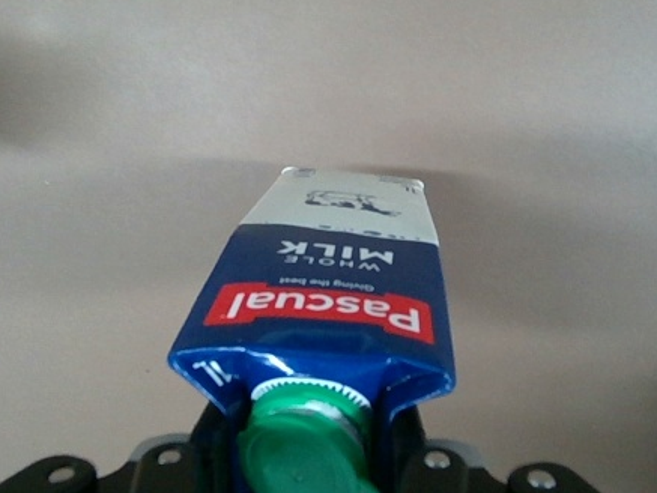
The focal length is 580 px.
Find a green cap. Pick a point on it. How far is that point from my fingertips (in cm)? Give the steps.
Where the fingertips would meet: at (315, 432), depth ~ 16.4 cm
Green cap: at (305, 435), depth ~ 12.3 cm
Ahead = object depth - fingertip depth = 12.3 - 16.4 = -4.1 cm
Right of the fingertips ~ 0.1 cm
Down from the fingertips ~ -1.5 cm
Total distance = sqrt(ahead**2 + right**2 + down**2) = sqrt((-4.1)**2 + 0.1**2 + (-1.5)**2) = 4.4 cm
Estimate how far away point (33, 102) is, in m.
0.419
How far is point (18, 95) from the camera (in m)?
0.418
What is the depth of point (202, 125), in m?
0.421
